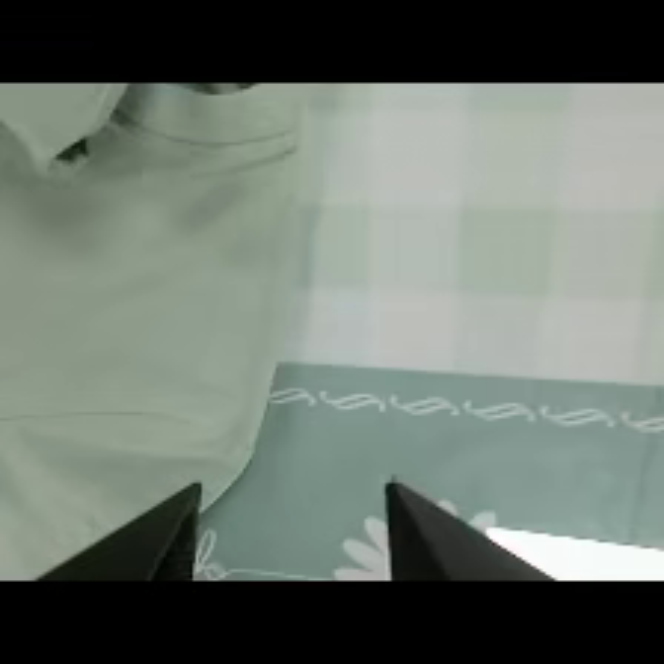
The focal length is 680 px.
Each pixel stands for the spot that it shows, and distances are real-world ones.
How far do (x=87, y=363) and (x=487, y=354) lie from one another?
206 mm

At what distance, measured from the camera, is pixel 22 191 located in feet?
1.087

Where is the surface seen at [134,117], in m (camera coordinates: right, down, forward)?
(-0.070, -0.114, 0.308)

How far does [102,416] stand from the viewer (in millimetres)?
373

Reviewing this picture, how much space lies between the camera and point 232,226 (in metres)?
0.322

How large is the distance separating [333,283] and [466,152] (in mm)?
83

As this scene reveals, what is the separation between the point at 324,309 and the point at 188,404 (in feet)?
0.300

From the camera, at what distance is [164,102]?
0.997 feet

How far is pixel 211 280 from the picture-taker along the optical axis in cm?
33.5

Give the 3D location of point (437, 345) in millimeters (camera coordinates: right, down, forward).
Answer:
(72, -11, 330)

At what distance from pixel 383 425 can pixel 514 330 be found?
0.080 m

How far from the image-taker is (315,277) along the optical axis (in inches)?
12.83

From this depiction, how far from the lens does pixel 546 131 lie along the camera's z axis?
288mm

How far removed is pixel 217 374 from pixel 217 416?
24 mm

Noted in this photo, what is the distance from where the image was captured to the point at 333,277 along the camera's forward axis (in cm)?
32.5

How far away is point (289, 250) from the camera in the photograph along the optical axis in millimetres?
323

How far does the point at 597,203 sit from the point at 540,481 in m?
0.140

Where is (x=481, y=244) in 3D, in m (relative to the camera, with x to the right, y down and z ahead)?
(0.088, -0.057, 0.309)
